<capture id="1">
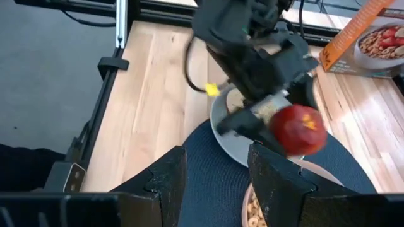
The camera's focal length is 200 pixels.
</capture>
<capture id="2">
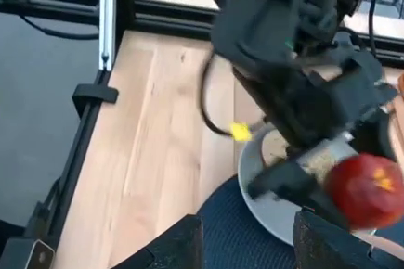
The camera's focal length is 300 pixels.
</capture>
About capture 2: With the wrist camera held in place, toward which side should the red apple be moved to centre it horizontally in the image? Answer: left
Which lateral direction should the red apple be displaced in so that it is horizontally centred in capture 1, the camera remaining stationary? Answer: left
